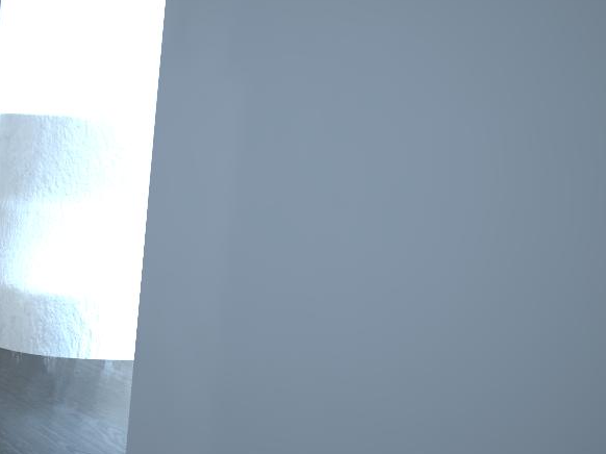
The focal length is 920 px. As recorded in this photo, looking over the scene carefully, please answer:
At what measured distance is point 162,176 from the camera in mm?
851

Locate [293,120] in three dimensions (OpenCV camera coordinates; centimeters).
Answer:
(-1, -8, 69)

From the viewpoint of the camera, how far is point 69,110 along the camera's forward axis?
7.13m

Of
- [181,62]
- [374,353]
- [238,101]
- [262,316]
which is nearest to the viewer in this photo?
[374,353]

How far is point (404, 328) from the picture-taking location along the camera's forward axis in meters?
0.58

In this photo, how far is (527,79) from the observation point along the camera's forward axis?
1.66 ft

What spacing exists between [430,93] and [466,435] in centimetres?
21

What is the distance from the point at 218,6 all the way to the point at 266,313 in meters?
0.27

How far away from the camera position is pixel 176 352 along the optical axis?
0.81m

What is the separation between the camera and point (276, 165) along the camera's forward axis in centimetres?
70

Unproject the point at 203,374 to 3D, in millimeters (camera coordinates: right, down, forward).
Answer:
(-82, 121, 771)

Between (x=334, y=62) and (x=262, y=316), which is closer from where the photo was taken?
(x=334, y=62)

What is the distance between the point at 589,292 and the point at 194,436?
0.41m

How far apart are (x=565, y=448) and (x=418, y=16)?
28 cm

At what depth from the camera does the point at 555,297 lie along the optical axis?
0.48 metres

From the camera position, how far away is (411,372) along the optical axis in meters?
0.57

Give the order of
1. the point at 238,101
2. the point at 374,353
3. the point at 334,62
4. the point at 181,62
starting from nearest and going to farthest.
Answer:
the point at 374,353 → the point at 334,62 → the point at 238,101 → the point at 181,62

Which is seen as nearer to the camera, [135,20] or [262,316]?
[262,316]

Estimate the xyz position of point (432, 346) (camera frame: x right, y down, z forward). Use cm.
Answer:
(8, 7, 56)

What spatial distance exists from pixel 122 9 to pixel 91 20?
283 mm

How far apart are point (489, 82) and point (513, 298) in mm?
125

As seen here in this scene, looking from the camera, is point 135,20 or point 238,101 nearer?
point 238,101

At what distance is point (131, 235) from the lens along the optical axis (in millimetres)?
6296
